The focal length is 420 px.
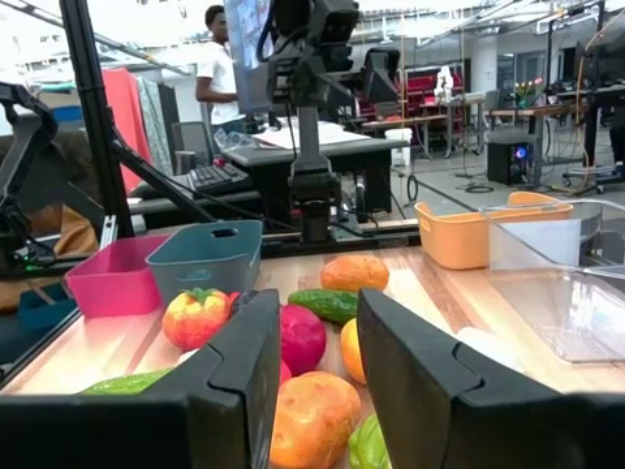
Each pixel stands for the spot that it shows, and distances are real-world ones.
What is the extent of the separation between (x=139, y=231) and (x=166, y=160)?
4.030 meters

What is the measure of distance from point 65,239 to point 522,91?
199.08 inches

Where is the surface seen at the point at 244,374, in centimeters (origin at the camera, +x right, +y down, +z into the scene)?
(-1.0, 2.1, 6.2)

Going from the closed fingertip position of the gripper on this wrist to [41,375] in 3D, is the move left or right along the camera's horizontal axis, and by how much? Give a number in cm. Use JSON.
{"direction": "left", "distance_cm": 30.7}

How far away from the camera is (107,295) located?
0.569 metres

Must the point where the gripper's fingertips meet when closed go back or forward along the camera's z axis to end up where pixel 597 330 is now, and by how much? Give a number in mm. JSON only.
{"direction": "forward", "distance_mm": 287}

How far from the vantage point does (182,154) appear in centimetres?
475.1

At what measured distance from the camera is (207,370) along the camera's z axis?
6.3cm

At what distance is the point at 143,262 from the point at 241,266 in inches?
10.53

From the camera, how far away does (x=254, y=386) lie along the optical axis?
65 mm

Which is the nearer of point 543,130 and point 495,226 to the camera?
point 495,226

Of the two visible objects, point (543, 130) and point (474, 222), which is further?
point (543, 130)

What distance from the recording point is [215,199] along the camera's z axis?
1.030 meters

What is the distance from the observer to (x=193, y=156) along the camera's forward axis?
478.3cm

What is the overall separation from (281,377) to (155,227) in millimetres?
814

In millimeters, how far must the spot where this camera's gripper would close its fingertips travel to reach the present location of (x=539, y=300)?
412

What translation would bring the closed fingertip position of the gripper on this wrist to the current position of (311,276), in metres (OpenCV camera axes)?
(-0.004, 0.048, 0.563)

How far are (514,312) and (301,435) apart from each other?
34.2 centimetres

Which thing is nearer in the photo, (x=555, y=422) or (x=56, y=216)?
(x=555, y=422)

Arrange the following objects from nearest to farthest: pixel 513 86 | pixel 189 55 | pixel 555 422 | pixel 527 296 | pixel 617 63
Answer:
1. pixel 555 422
2. pixel 527 296
3. pixel 617 63
4. pixel 189 55
5. pixel 513 86

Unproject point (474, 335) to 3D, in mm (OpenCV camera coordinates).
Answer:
(140, 88, 378)

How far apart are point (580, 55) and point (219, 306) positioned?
208.02 inches

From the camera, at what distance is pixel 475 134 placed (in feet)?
17.513

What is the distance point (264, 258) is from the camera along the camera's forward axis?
0.777m

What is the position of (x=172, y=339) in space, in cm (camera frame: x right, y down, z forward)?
(-15.8, 11.7, 46.1)

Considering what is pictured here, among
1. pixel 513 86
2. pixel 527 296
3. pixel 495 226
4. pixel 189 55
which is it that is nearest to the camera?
pixel 527 296

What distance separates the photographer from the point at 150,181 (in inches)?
29.05
